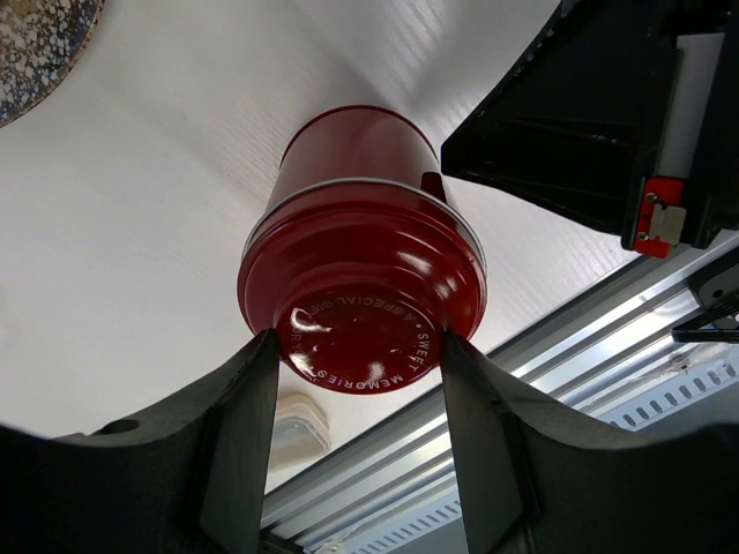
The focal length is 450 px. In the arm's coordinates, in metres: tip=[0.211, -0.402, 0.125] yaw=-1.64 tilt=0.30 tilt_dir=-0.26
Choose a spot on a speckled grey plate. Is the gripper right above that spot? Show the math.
Speckled grey plate: at (44, 34)
Going straight down, the gripper lands at: (365, 339)
Gap right in the image ~ -0.128 m
Gap up in the image ~ 0.082 m
Image right, in the arm's axes = (cos(yaw), sin(yaw)) = (cos(-1.64), sin(-1.64)) = (-0.069, -0.998)
Image up, in the arm's axes = (-sin(yaw), cos(yaw)) = (0.998, -0.069)
Move = gap right * image right + gap up * image up = -0.128 * (-0.069, -0.998) + 0.082 * (0.998, -0.069) = (0.091, 0.122) m
New position = tip + move = (0.211, -0.402) + (0.091, 0.122) = (0.302, -0.280) m
Length of the move = sqrt(0.091**2 + 0.122**2) = 0.152 m
Lined up (within 0.02 m)? 0.152 >= 0.02, so no
